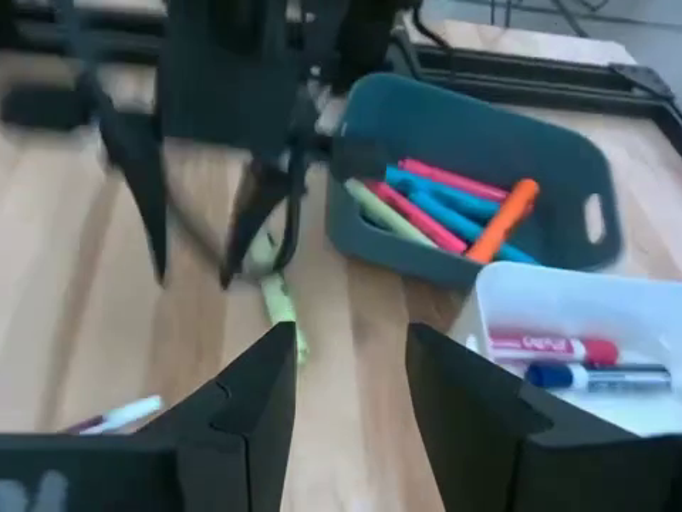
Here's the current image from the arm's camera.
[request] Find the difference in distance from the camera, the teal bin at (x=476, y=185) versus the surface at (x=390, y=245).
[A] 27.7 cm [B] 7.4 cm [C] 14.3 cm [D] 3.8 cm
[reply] B
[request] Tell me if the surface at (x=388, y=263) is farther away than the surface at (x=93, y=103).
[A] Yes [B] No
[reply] A
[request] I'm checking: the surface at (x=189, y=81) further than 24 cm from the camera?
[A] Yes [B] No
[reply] B
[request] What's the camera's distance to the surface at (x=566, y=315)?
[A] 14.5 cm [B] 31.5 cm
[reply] B
